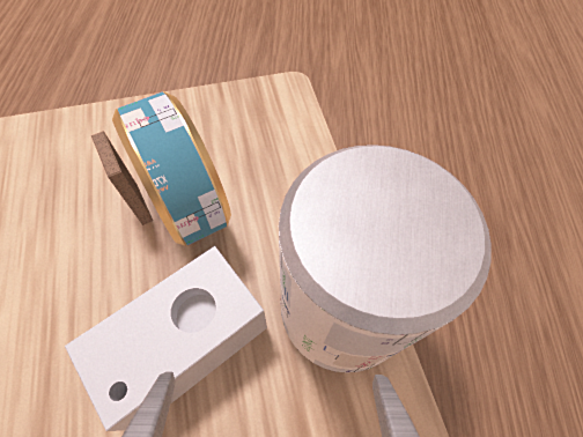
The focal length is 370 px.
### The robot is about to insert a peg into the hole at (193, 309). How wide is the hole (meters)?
0.022 metres

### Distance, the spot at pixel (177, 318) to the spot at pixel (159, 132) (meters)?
0.094 metres

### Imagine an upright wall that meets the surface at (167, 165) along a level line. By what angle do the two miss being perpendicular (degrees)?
35°

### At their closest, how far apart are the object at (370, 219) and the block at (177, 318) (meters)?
0.009 metres

